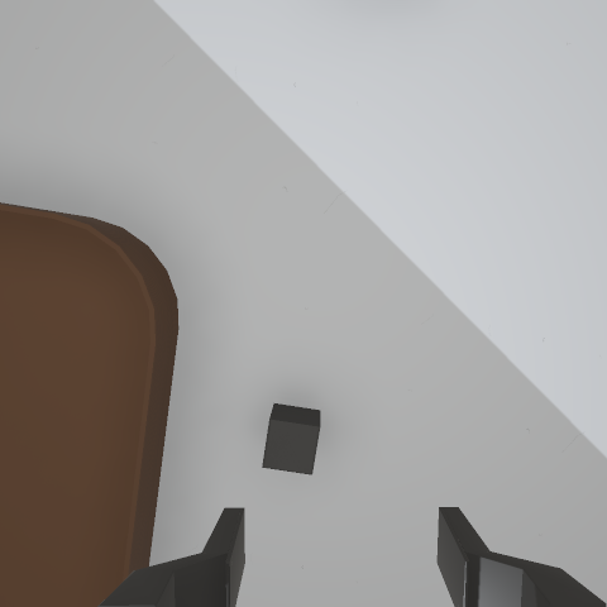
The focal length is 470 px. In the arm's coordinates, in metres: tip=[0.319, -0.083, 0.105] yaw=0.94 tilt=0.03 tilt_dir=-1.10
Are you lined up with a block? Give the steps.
Block: pixel (292, 439)
Going straight down, the gripper lands at: (333, 423)
Offset right in the picture ≈ -0.021 m
Offset up in the picture ≈ 0.002 m
Picture right, in the arm's axes = (cos(yaw), sin(yaw)) = (cos(0.94), sin(0.94)) = (0.590, 0.808)
Picture up, in the arm's axes = (-sin(yaw), cos(yaw)) = (-0.808, 0.590)
Move = offset right × picture right + offset up × picture up = -0.021 × (0.590, 0.808) + 0.002 × (-0.808, 0.590) = (-0.014, -0.016) m
New position = tip + move = (0.319, -0.083) + (-0.014, -0.016) = (0.305, -0.099) m
Length of the move = √((-0.014)² + (-0.016)²) = 0.021 m
Lined up (within 0.02 m)? 0.021 ≥ 0.02, so no
